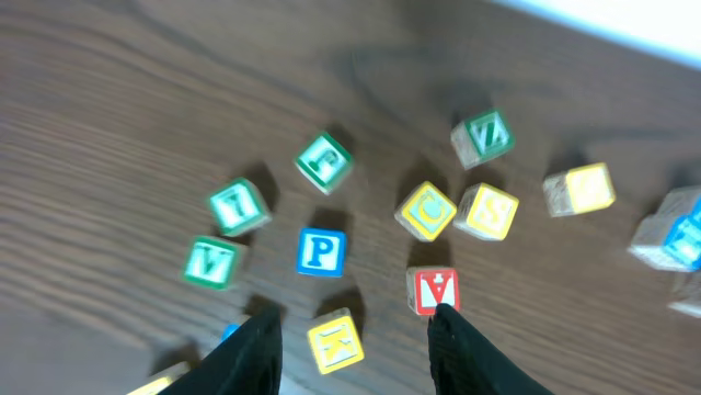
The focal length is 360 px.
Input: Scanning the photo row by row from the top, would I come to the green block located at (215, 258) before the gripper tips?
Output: yes
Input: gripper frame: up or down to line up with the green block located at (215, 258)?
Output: down
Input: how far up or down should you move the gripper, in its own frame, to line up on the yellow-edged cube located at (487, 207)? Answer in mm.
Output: down by 43 millimeters
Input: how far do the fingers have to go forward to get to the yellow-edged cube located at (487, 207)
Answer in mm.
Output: around 149 millimeters
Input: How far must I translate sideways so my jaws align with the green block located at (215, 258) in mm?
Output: left by 90 millimeters
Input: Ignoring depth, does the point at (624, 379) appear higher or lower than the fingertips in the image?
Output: lower
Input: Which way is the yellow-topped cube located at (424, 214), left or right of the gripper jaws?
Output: right
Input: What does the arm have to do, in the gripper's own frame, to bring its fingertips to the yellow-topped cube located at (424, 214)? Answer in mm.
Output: right by 49 millimeters, then down by 46 millimeters, then forward by 144 millimeters
